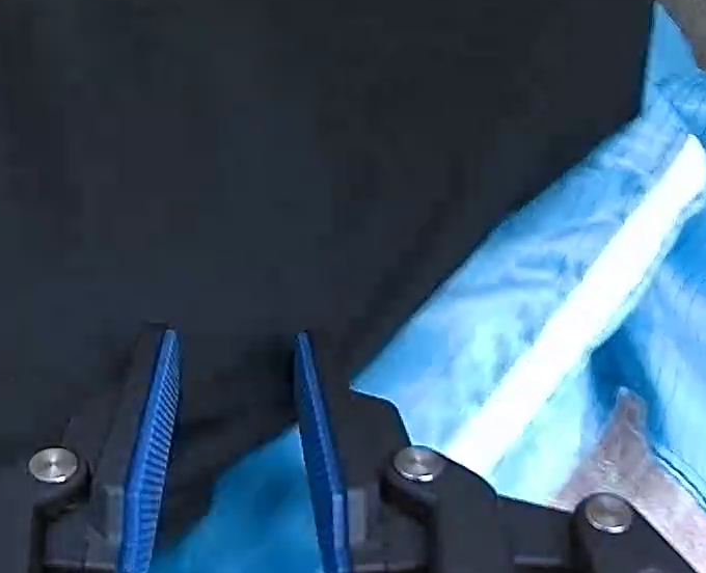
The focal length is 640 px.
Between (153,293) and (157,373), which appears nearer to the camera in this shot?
(157,373)

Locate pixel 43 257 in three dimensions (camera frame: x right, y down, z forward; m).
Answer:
(-0.066, -0.005, 0.126)

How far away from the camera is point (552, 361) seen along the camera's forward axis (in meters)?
0.123

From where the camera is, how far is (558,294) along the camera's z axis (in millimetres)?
127

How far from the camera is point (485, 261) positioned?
0.132 m

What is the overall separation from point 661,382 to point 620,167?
0.054 meters

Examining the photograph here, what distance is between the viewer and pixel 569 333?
12.5cm

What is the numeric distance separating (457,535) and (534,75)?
4.12 inches

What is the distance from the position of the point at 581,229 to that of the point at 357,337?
2.08 inches

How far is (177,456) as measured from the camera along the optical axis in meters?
0.119

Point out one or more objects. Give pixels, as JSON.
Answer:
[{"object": "blue garment", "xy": [628, 297]}]

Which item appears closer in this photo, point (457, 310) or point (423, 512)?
point (423, 512)

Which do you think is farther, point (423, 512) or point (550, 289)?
point (550, 289)

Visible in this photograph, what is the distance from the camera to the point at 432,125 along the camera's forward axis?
13.6 cm

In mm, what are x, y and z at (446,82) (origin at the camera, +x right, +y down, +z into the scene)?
(22, -45, 137)

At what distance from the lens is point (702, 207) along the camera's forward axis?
156mm

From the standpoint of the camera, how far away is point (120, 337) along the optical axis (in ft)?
0.407

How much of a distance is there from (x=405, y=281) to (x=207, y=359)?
0.140ft
